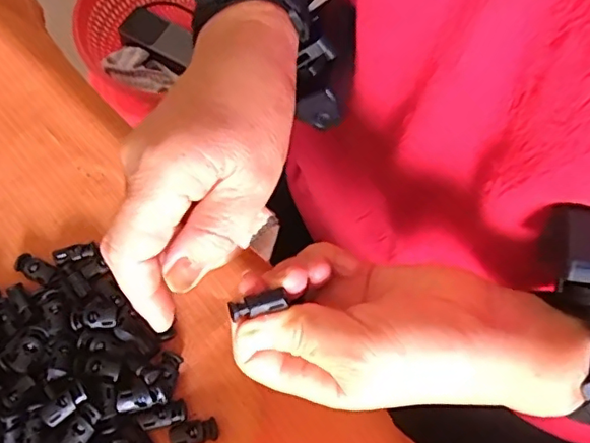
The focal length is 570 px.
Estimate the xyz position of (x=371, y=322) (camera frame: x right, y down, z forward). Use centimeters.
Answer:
(3.2, 4.4, 24.5)

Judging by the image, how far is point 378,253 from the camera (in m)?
0.364

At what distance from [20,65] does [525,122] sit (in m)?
0.364

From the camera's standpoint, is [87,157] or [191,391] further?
[87,157]

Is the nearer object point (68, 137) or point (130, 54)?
point (68, 137)

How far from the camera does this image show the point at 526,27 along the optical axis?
9.24 inches

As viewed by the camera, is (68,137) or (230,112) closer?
(230,112)

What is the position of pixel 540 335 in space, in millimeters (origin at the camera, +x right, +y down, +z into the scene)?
(105, 50, 252)

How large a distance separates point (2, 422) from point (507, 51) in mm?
313

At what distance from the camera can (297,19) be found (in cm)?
29.1

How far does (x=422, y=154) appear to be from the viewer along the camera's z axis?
30.9 centimetres

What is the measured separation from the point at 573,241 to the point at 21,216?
0.328 meters

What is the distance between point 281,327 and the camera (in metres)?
0.258

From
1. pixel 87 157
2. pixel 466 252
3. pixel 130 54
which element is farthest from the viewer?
pixel 130 54

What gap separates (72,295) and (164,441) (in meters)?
0.105

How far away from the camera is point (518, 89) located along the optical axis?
0.252 metres

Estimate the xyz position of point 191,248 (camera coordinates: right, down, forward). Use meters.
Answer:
(-0.046, 0.012, 0.246)

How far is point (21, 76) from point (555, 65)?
1.206 feet

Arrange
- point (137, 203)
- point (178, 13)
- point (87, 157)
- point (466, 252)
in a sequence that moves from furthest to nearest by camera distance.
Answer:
point (178, 13)
point (87, 157)
point (466, 252)
point (137, 203)

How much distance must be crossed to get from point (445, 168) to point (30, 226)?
268 mm

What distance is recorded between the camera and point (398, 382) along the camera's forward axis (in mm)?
246

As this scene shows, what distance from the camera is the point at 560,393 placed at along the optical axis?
0.822ft

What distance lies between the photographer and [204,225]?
245 millimetres
